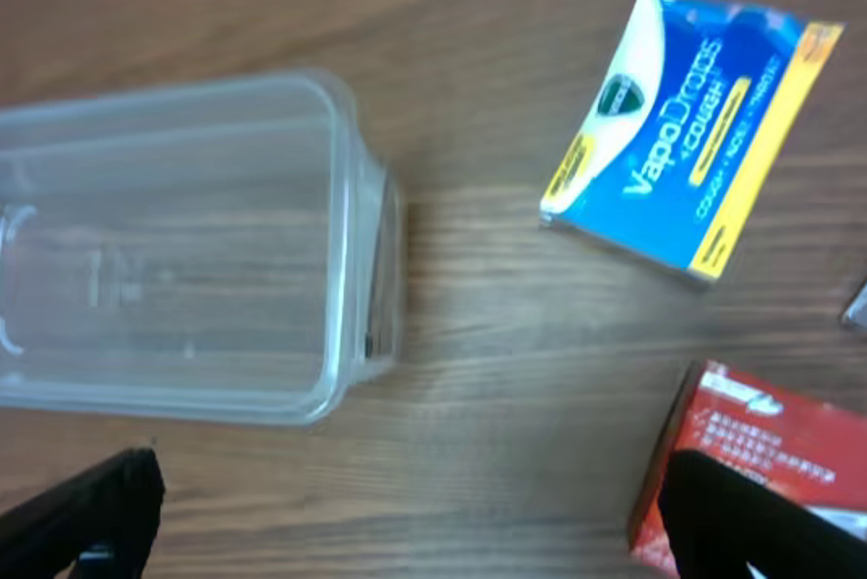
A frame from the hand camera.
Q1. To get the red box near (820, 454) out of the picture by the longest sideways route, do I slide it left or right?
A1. Left.

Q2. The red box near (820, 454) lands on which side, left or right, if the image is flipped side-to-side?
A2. Left.

